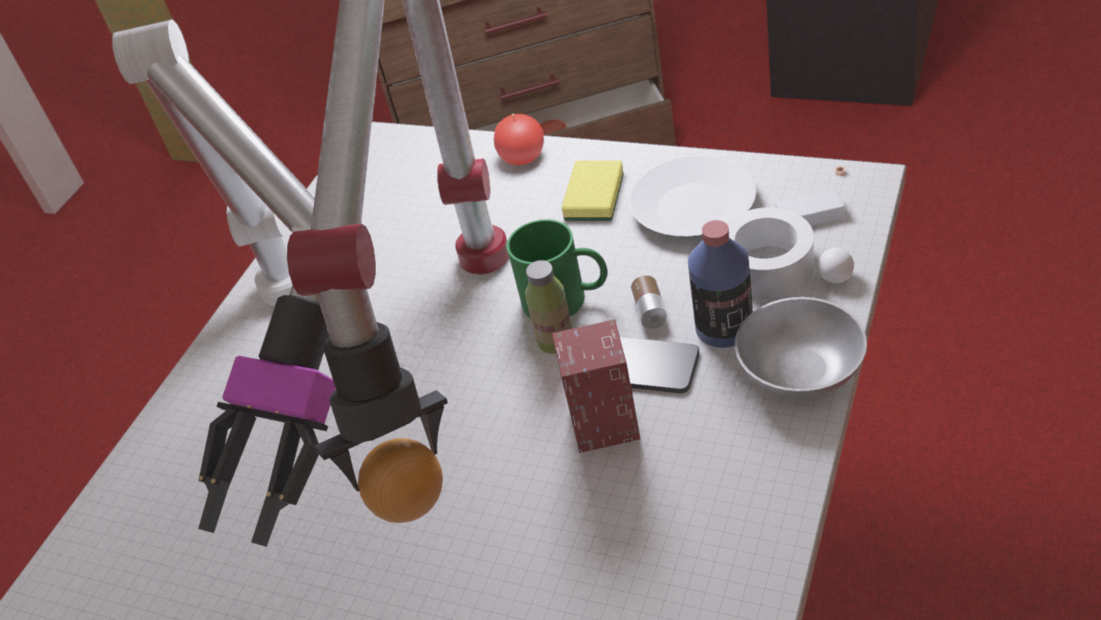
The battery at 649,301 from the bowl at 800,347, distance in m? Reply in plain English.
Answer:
The bowl at 800,347 lies at a distance from the battery at 649,301 of about 0.19 m.
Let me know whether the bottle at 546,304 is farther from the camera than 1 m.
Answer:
Yes
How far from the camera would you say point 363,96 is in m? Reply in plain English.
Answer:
Seen from the camera, point 363,96 lies at a depth of 1.03 m.
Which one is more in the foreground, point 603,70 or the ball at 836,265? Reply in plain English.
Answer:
Comparing point 603,70 with the ball at 836,265, the nearer to the camera is the ball at 836,265.
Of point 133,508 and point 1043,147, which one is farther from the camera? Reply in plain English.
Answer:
Given point 1043,147 and point 133,508, the farther one from the lens is point 1043,147.
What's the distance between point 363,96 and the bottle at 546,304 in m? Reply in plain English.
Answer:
As the crow flies, point 363,96 to the bottle at 546,304 is 0.42 m.
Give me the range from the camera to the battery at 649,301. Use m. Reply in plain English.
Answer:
The battery at 649,301 sits 1.42 m from the camera.
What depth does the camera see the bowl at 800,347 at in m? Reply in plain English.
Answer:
The bowl at 800,347 is at a depth of 1.36 m.
